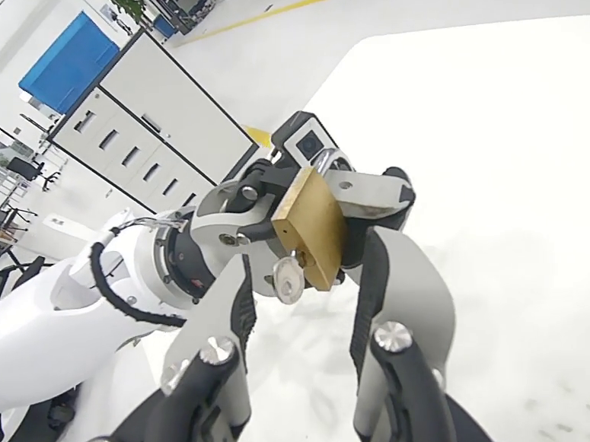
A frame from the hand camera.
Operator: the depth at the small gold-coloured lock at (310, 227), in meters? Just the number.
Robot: 0.153
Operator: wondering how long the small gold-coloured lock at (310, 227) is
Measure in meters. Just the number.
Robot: 0.044
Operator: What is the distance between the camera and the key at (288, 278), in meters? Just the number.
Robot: 0.147
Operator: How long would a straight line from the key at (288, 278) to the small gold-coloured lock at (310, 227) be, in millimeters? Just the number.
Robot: 24
